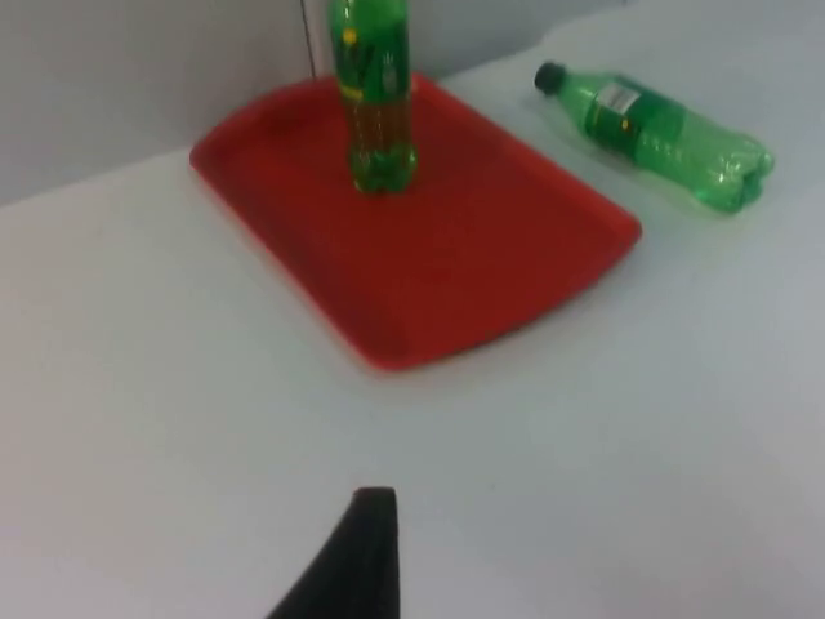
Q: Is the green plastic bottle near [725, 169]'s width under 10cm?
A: yep
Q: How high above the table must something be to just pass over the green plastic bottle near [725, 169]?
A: around 6cm
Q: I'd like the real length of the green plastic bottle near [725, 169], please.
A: around 23cm
